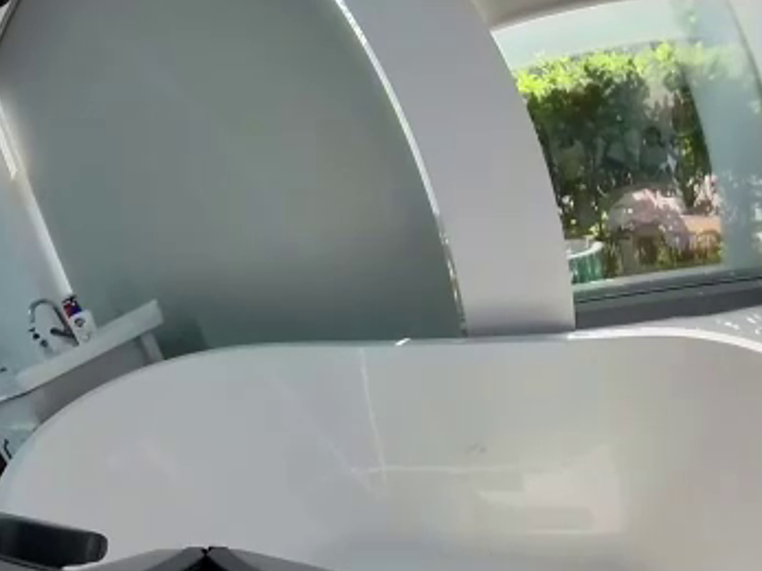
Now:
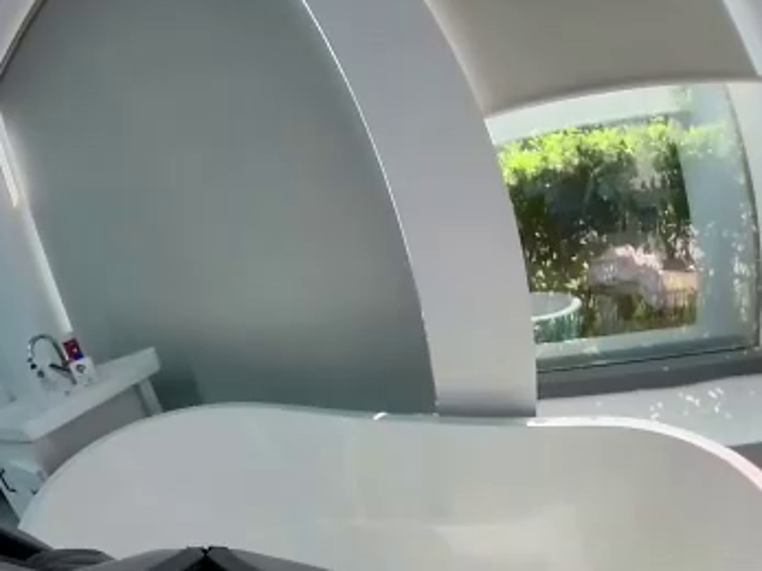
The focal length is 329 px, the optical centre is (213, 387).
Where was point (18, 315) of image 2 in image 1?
[20, 288]
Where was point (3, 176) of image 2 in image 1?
[0, 151]
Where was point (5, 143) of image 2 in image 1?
[1, 118]
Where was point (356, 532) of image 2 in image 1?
[380, 481]
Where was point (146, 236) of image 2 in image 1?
[144, 188]
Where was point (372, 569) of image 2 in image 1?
[399, 524]
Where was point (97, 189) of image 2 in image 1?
[93, 148]
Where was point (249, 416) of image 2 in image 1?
[257, 357]
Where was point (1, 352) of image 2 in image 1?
[6, 330]
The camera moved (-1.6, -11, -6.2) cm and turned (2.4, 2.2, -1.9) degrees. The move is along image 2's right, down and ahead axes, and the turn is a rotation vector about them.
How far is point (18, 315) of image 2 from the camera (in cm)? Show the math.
Match in image 1: (20, 288)
Lens distortion: too large to triangulate
Estimated depth ≈ 163.4 cm
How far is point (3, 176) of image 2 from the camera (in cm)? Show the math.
Match in image 1: (0, 151)
Lens distortion: too large to triangulate
Estimated depth ≈ 138.3 cm
